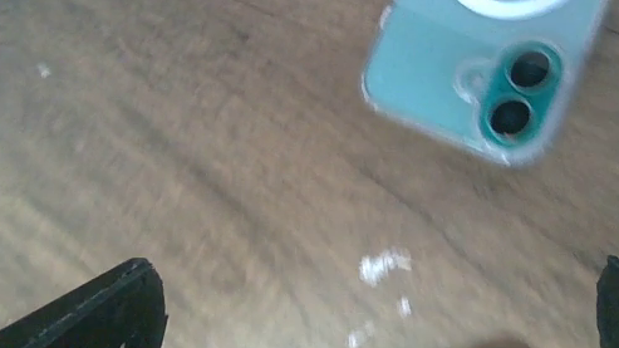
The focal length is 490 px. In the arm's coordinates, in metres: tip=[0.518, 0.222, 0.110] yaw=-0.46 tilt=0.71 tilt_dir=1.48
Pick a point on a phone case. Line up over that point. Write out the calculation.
Phone case: at (491, 21)
Going straight down, the gripper lands at: (451, 258)
Error right in the image ≈ 0.018 m
Error up in the image ≈ 0.083 m
Image right, in the arm's axes = (cos(yaw), sin(yaw)) = (cos(-0.46), sin(-0.46)) = (0.896, -0.444)
Image up, in the arm's axes = (-sin(yaw), cos(yaw)) = (0.444, 0.896)
Move = error right × image right + error up × image up = 0.018 × (0.896, -0.444) + 0.083 × (0.444, 0.896) = (0.053, 0.066) m
New position = tip + move = (0.518, 0.222) + (0.053, 0.066) = (0.571, 0.288) m
Length of the move = √(0.053² + 0.066²) = 0.085 m
Lined up already (within 0.02 m)? 0.085 ≥ 0.02, so no
